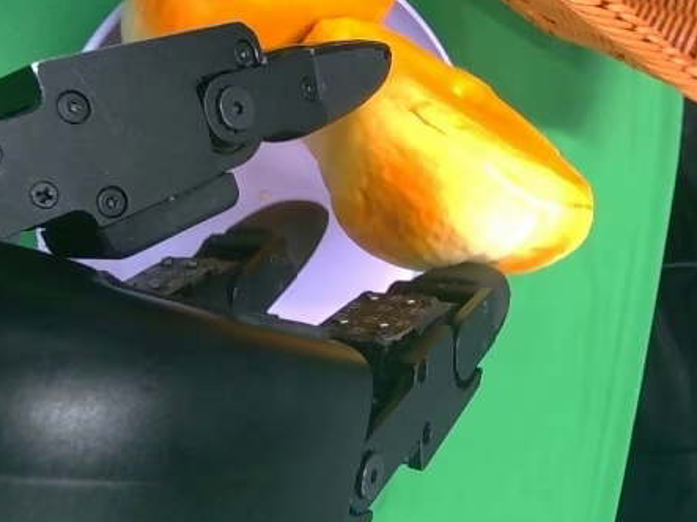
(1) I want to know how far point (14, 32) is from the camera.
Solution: Around 19.4 cm.
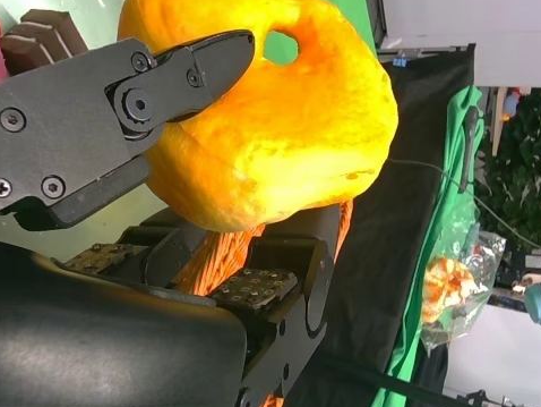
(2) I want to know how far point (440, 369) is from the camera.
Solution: Around 113.7 cm.
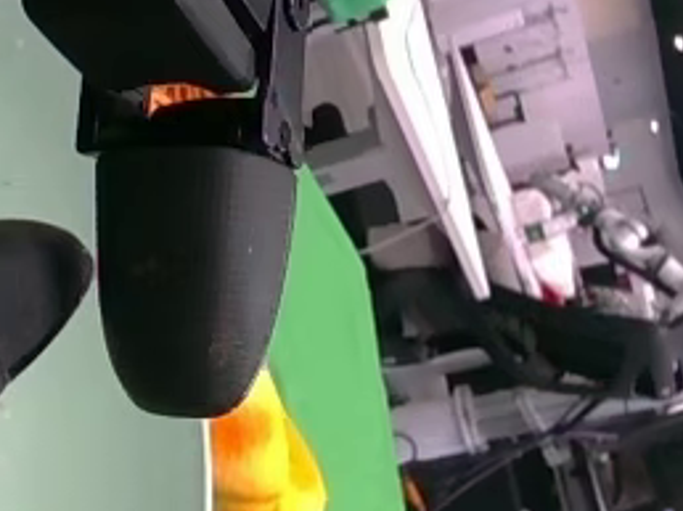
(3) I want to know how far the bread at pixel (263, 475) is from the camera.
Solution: Around 37.4 cm.
